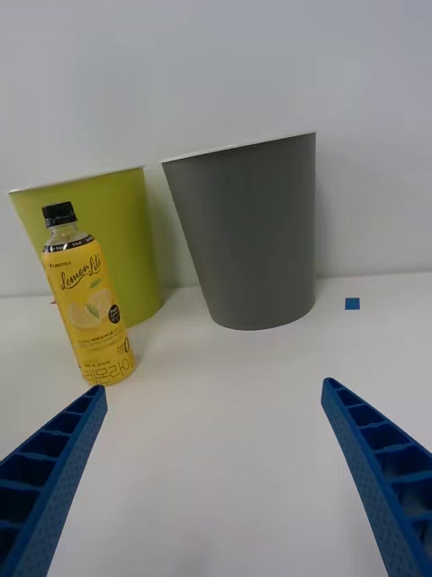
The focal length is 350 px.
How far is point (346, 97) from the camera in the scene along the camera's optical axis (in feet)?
1.591

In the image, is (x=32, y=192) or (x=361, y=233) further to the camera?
(x=361, y=233)

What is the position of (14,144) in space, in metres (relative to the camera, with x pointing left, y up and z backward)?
(0.369, 0.267, -0.645)

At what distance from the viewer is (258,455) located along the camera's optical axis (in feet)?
0.916

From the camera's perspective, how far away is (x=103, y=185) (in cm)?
46.4

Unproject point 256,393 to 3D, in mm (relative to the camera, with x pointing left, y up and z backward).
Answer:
(-41, -103, -350)

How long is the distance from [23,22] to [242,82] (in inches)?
14.38

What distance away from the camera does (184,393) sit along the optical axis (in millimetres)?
371

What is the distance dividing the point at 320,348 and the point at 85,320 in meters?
0.263

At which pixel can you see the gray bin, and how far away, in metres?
(250, 233), 0.416 metres

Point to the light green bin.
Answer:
(106, 242)

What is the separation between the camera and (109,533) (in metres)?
0.241

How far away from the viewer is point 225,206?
0.404m

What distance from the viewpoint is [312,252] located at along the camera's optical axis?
477 millimetres

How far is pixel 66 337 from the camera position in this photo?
0.560 meters

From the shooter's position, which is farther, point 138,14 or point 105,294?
point 138,14

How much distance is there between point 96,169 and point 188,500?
553 millimetres

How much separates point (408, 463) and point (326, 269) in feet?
1.687

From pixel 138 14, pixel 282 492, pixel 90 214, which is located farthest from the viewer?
pixel 138 14

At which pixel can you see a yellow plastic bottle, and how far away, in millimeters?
(86,297), 367 millimeters
